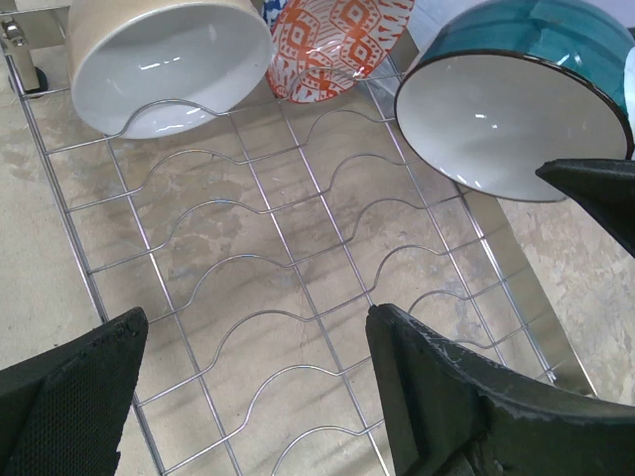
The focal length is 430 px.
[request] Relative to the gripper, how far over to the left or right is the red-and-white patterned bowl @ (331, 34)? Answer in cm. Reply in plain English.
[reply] 4 cm to the right, approximately.
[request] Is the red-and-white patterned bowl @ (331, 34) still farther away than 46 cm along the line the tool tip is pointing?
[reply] no
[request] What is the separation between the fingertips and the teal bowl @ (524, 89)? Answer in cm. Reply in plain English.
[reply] The fingertips are 16 cm from the teal bowl @ (524, 89).
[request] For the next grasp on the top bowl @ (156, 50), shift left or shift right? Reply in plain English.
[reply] Looks like left.
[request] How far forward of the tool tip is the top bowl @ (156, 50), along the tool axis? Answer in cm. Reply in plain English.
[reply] 18 cm in the pointing direction.
